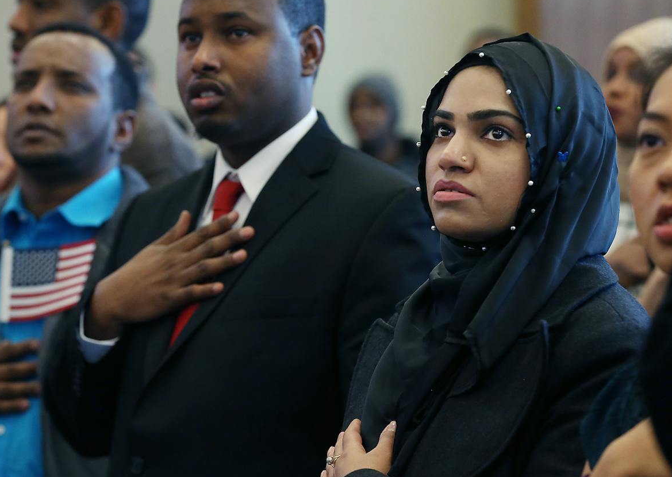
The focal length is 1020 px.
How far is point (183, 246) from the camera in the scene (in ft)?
7.36

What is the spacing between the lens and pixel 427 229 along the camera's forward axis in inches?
85.9

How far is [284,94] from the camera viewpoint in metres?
2.33

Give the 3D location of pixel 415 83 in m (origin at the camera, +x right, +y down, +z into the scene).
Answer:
(0.53, -1.03, 6.82)

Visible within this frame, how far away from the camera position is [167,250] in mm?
2262

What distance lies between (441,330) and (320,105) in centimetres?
505

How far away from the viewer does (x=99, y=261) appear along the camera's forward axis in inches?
108

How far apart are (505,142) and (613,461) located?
0.64 metres

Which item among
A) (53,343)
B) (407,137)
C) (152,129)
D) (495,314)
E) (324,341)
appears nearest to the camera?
(495,314)

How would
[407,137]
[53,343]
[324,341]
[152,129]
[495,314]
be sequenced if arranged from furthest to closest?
[407,137]
[152,129]
[53,343]
[324,341]
[495,314]

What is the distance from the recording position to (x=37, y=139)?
288 cm

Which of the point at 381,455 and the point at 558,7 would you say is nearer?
the point at 381,455

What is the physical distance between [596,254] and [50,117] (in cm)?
180

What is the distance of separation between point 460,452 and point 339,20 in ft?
17.7

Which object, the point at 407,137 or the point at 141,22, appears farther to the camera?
the point at 407,137

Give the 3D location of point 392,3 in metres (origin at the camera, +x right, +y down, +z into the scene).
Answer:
(0.37, -1.56, 6.75)

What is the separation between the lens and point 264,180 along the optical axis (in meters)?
2.31

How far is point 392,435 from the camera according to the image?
1613 millimetres

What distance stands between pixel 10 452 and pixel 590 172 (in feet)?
5.76

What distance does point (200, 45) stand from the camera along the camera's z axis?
7.67ft

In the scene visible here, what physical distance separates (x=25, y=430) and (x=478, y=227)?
159 centimetres

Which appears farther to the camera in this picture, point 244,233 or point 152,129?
point 152,129

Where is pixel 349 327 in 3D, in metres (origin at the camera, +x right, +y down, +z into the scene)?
(0.03, 0.18, 2.05)
